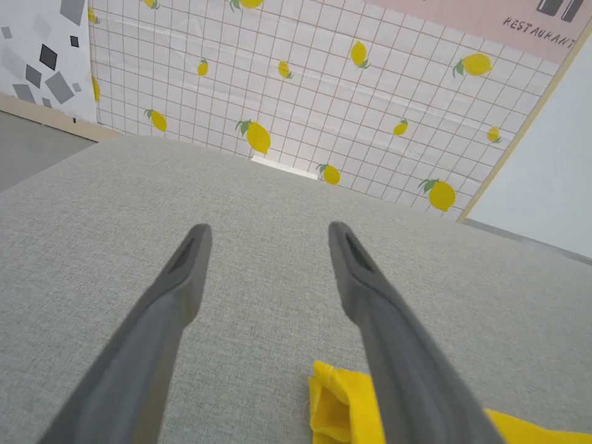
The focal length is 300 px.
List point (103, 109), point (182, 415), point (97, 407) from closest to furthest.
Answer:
point (97, 407), point (182, 415), point (103, 109)

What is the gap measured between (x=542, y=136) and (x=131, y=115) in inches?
51.84

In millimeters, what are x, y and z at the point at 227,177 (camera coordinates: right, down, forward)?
(-89, -58, 379)

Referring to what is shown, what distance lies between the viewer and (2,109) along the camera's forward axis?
0.957 m

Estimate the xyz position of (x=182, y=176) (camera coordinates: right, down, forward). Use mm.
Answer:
(-138, -57, 353)

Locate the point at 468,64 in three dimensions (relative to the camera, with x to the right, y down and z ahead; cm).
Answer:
(41.8, -38.5, 76.0)

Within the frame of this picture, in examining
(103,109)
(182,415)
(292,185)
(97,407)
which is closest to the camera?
(97,407)

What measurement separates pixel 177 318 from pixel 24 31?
1249 mm

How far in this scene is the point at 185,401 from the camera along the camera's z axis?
17.0cm

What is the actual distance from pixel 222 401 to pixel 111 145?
1.225 feet

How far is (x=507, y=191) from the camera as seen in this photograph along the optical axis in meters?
1.119

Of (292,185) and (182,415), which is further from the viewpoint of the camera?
(292,185)

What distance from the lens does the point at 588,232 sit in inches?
46.04

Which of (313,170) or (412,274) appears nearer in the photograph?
(412,274)

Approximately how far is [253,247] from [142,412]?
22.5 cm

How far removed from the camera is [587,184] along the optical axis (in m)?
1.074

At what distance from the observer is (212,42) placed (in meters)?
0.778

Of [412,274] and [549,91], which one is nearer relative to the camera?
[412,274]

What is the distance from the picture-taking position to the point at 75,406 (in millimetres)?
50

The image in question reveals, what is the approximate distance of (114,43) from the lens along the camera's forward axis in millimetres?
797

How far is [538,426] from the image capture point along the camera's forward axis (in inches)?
8.71

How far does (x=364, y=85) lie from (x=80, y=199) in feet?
2.443

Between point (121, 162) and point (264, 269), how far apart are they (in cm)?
24.0
